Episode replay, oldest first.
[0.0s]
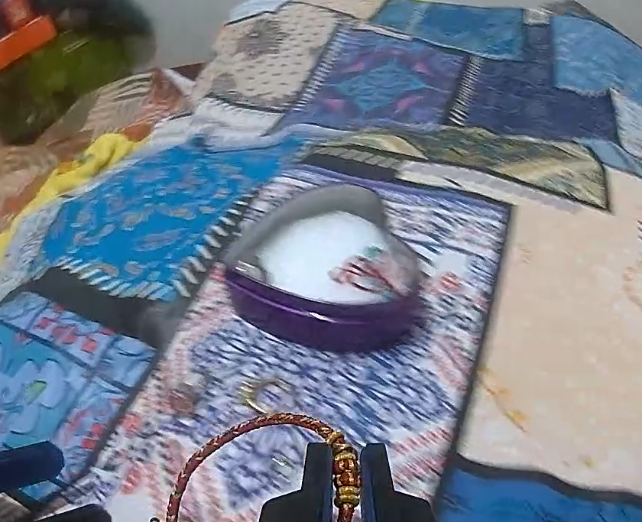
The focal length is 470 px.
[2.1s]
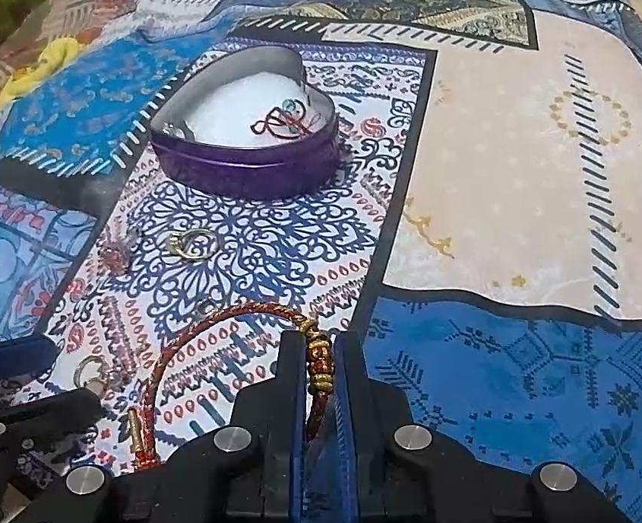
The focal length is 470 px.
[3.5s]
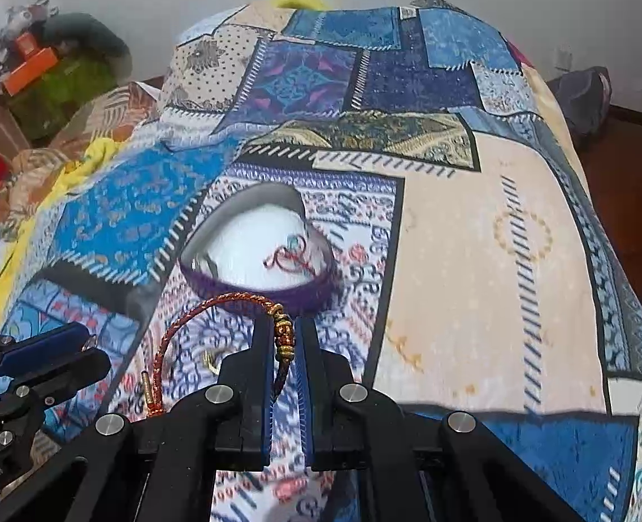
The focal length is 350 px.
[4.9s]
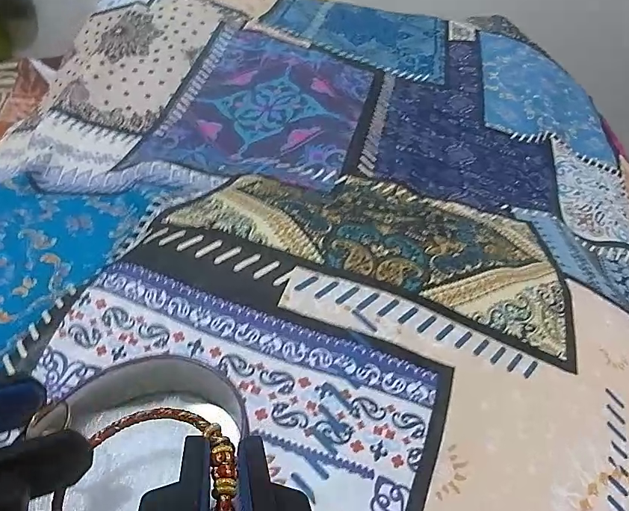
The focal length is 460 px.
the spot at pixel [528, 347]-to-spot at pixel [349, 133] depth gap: 0.21 m
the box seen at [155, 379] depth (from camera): 0.14 m
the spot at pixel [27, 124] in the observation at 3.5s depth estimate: 1.20 m
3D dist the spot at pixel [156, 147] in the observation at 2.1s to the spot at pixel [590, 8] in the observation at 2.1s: 0.48 m
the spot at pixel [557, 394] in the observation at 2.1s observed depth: 0.15 m
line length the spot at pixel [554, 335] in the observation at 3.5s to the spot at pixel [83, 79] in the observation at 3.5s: 1.86 m
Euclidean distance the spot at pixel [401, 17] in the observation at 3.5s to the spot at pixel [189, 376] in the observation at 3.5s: 0.76 m
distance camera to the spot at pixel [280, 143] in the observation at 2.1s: 0.21 m
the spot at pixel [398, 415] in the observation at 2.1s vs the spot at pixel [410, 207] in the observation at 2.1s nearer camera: The spot at pixel [398, 415] in the observation at 2.1s
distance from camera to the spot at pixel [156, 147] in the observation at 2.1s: 0.23 m
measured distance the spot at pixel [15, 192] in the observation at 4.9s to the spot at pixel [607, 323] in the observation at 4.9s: 0.44 m
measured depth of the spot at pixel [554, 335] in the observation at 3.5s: 0.19 m
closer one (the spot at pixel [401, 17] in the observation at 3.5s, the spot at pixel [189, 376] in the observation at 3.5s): The spot at pixel [189, 376] in the observation at 3.5s
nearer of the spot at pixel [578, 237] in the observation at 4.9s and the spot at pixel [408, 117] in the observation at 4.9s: The spot at pixel [578, 237] in the observation at 4.9s
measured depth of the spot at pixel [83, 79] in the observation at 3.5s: 1.21 m
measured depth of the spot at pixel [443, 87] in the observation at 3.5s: 0.50 m
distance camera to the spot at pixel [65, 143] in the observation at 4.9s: 0.40 m
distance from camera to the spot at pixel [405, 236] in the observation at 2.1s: 0.21 m
